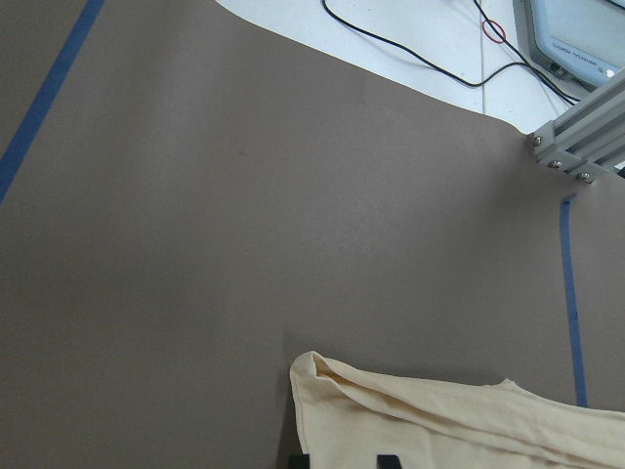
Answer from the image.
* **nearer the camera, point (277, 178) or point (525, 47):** point (277, 178)
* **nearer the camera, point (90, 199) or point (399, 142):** point (90, 199)
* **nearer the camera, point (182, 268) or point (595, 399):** point (182, 268)
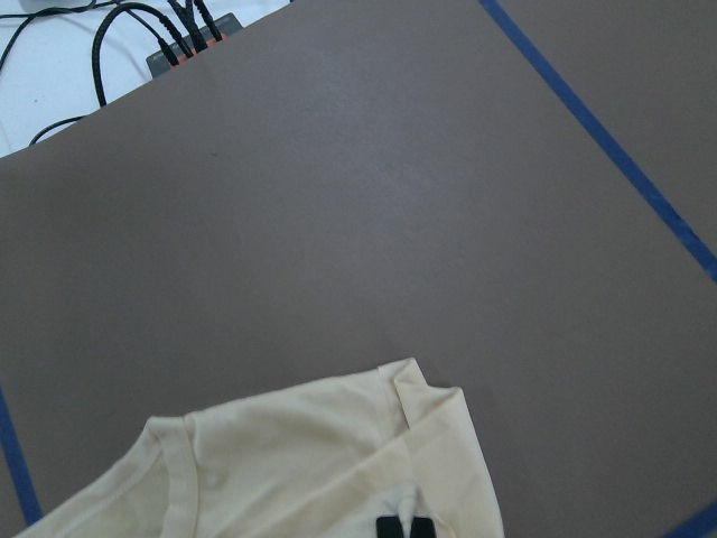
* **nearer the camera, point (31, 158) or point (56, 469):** point (56, 469)
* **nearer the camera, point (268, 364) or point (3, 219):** point (268, 364)
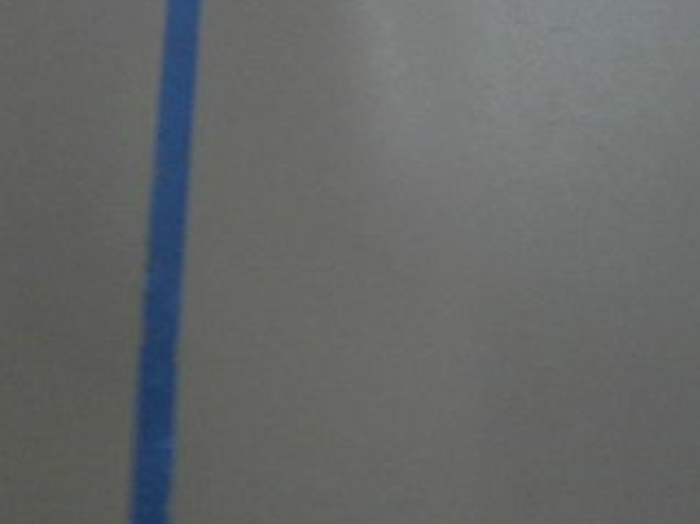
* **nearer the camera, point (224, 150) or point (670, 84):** point (224, 150)
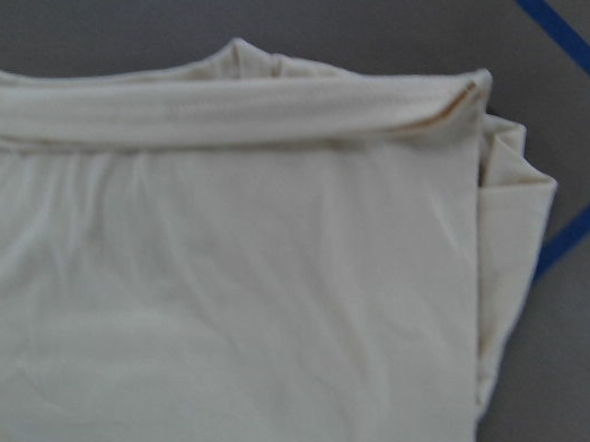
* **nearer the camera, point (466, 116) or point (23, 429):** point (466, 116)
